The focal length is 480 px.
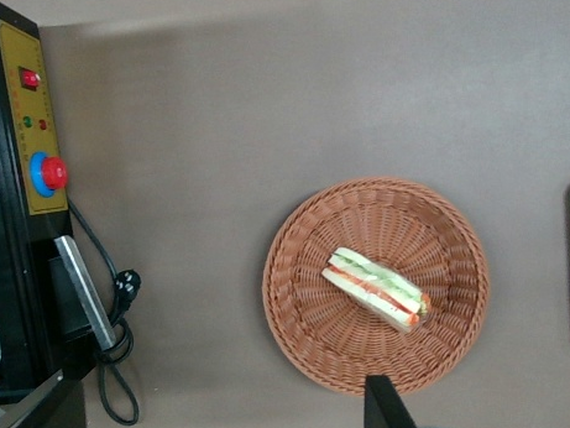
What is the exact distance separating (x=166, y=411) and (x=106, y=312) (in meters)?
0.170

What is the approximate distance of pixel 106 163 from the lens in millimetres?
673

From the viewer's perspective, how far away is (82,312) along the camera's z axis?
24.38 inches

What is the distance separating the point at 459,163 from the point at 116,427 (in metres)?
0.625

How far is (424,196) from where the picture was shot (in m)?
0.612

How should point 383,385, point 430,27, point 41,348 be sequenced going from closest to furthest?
point 383,385, point 41,348, point 430,27

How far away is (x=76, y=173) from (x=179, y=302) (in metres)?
0.233

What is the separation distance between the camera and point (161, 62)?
66.1cm

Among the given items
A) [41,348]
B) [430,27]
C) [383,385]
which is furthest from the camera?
[430,27]

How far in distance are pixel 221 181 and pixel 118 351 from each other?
29.1 cm

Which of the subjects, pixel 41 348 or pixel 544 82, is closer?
pixel 41 348

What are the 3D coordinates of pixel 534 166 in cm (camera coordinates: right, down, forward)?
(34.4, -6.5, 65.8)

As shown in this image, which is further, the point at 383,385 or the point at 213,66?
the point at 213,66

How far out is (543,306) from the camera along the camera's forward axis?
67.3 centimetres

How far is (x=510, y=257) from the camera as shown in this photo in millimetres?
669

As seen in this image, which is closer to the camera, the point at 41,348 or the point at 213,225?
the point at 41,348

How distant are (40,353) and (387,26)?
606 mm

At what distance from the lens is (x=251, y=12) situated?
25.69 inches

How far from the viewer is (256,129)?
664 millimetres

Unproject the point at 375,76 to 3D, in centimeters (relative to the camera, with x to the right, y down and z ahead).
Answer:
(12.2, -18.7, 65.4)

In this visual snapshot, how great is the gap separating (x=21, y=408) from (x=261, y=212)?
1.200 feet

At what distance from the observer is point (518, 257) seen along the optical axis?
0.668m

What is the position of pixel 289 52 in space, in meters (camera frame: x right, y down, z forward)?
(0.007, -0.219, 0.655)
